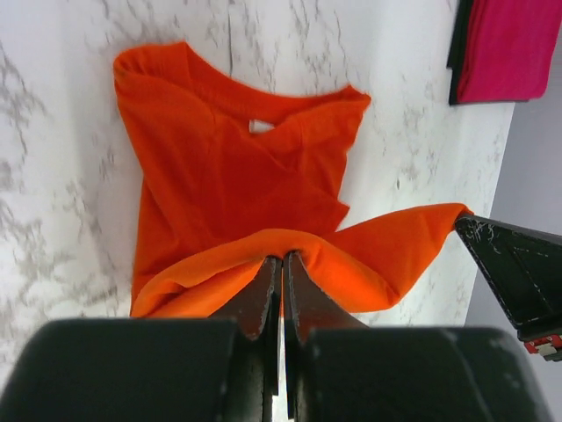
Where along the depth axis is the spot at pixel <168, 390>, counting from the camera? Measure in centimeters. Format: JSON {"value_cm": 3.0}
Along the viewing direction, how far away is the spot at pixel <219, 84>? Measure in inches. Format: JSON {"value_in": 10.8}
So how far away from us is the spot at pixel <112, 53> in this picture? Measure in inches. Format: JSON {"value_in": 9.2}
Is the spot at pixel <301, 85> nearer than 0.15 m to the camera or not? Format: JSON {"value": false}
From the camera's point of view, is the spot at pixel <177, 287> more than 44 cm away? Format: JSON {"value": false}
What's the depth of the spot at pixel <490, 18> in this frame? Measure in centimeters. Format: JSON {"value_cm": 41.5}
